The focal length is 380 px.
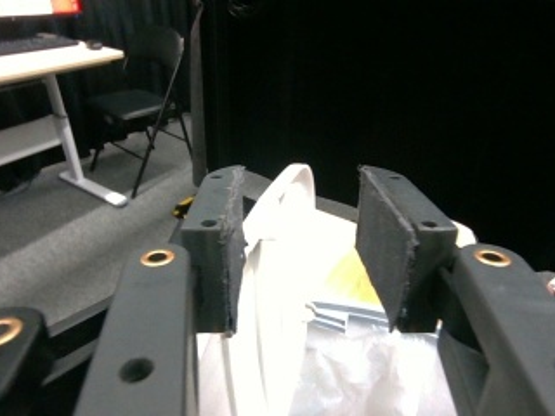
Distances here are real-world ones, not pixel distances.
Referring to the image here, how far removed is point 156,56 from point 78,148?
31.08 inches

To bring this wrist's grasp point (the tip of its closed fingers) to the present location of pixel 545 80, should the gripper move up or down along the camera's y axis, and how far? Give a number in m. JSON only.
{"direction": "up", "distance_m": 0.332}

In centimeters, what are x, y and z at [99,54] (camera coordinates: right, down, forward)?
(-77.3, -66.8, 162.5)

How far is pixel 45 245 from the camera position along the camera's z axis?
166.3cm

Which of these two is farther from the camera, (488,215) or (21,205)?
(21,205)

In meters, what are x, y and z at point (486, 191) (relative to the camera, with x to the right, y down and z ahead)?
(0.653, -0.052, 1.173)

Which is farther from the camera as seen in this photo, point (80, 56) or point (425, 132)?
point (80, 56)

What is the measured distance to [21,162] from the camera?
2037 mm

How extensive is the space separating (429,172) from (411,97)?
25.2 cm

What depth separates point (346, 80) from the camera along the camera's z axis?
1278mm

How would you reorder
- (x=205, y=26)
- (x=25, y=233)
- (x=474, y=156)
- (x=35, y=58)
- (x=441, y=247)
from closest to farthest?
(x=441, y=247)
(x=474, y=156)
(x=205, y=26)
(x=35, y=58)
(x=25, y=233)

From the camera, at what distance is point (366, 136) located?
1328 millimetres

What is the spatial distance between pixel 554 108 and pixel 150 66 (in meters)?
2.096

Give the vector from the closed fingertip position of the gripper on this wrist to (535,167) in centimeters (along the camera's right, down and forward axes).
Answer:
(72.5, -11.8, 95.7)

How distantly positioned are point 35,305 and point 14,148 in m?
0.877

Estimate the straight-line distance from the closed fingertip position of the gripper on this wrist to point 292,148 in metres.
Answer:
1.449

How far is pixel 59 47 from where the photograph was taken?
65.42 inches

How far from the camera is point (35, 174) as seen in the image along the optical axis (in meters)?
2.129

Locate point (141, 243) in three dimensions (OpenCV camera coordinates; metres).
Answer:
(-0.618, 0.162, 1.707)

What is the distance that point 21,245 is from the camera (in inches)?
65.18

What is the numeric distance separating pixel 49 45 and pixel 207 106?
30.66 inches

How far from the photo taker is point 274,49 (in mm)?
1374

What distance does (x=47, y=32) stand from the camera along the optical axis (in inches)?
70.11

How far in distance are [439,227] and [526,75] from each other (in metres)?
1.158

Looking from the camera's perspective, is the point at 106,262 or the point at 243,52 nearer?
the point at 243,52

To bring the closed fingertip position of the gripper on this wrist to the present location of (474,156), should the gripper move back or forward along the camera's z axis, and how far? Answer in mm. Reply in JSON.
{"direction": "forward", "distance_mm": 1038}

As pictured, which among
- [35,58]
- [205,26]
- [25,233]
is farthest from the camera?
[25,233]
